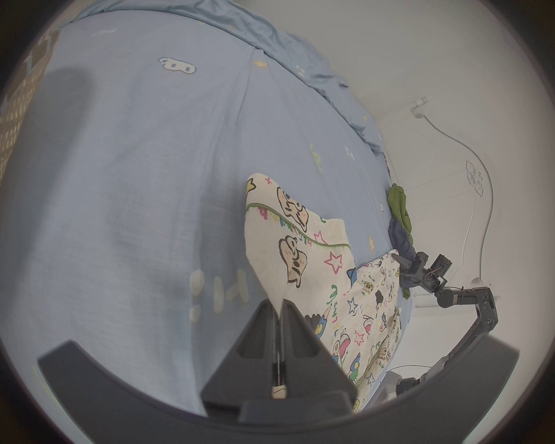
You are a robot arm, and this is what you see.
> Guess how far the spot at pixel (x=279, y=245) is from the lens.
10.4 centimeters
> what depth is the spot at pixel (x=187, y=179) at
9.9 centimeters
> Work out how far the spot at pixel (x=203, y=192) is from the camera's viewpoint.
10.6 centimeters
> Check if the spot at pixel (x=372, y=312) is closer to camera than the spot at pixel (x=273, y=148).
No
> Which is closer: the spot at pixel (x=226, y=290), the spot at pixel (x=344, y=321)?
The spot at pixel (x=226, y=290)
